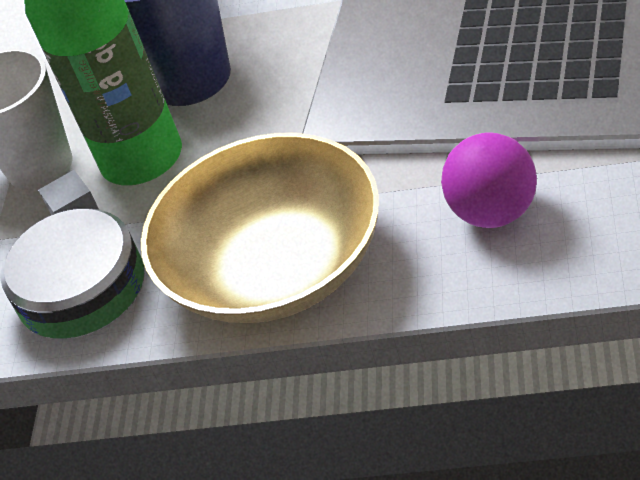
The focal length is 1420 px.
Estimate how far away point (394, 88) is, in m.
0.948
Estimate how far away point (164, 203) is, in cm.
88.3
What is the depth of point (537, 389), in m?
1.533
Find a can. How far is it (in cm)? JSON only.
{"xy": [73, 273], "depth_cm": 86.5}
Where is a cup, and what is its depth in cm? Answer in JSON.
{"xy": [30, 123], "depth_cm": 93.4}
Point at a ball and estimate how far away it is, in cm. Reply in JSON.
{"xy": [489, 180], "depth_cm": 81.9}
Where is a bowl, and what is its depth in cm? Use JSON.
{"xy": [261, 227], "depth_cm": 89.9}
